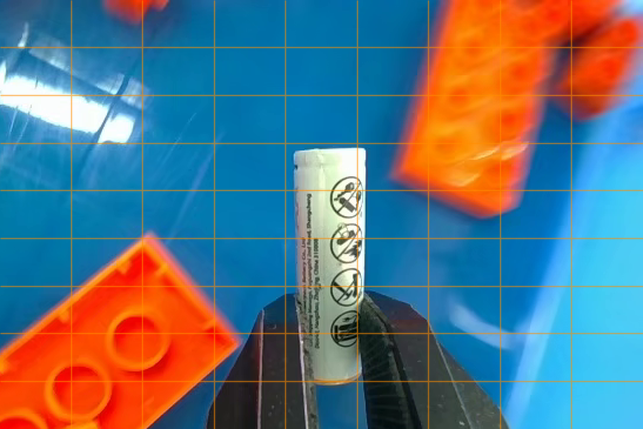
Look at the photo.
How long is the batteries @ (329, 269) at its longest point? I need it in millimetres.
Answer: around 48 millimeters
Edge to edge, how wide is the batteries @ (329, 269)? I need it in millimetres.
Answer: around 14 millimeters
